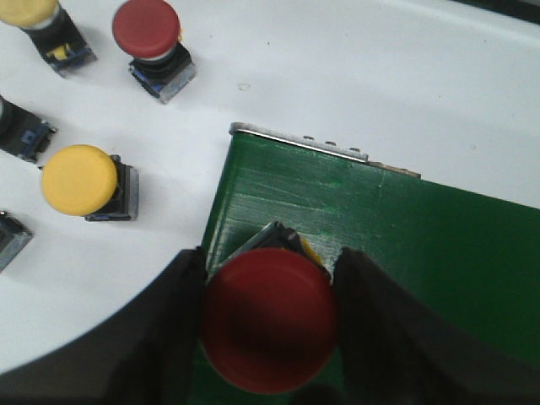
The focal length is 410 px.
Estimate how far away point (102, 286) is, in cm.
28.2
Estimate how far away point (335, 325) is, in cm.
11.6
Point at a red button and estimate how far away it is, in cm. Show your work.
Pixel: (268, 332)
Opposite edges: (202, 317), (336, 324)
Size in the image = √((336 - 202)² + (324 - 317)²) = 134 px
Real size ≈ 3.7 cm
Distance = focal length × real size / size in the image = 410 × 3.7 / 134 = 11.3 cm
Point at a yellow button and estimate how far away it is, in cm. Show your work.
Pixel: (79, 177)
Opposite edges: (41, 180), (116, 180)
Size in the image = 116 - 41 = 75 px
Real size ≈ 3.8 cm
Distance = focal length × real size / size in the image = 410 × 3.8 / 75 = 20.8 cm
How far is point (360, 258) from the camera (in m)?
0.115
